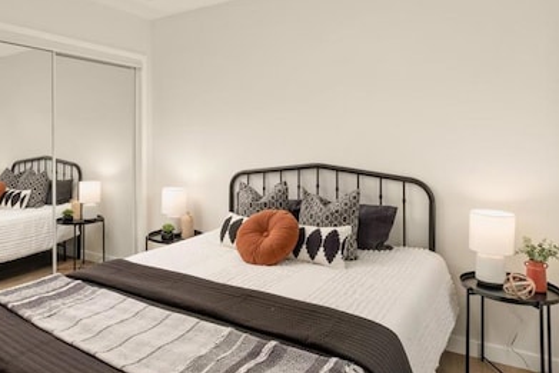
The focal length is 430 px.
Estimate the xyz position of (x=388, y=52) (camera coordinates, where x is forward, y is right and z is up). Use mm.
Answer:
(2923, 713, 905)

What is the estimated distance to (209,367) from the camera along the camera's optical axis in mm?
1410

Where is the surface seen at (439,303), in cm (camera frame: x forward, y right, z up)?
(244, 81, -59)

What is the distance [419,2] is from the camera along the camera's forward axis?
110 inches

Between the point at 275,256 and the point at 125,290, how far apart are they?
86 cm

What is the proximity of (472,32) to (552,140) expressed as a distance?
0.76 m

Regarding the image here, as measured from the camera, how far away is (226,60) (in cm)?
354

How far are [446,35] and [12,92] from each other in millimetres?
2931

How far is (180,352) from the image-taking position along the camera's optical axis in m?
1.50

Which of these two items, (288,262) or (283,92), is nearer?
(288,262)

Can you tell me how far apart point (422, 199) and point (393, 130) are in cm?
48

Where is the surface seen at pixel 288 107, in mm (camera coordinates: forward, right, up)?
(3302, 55, 608)

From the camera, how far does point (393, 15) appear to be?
2877 millimetres

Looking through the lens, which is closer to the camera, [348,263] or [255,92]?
[348,263]

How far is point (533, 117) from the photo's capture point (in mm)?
2586

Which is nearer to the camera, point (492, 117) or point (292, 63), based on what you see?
point (492, 117)

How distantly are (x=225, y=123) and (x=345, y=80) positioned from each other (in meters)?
1.08

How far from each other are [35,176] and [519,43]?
3.27m

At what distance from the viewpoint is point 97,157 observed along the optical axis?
3.48 metres

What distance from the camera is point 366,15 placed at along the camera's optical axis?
116 inches

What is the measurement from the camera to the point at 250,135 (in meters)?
3.48
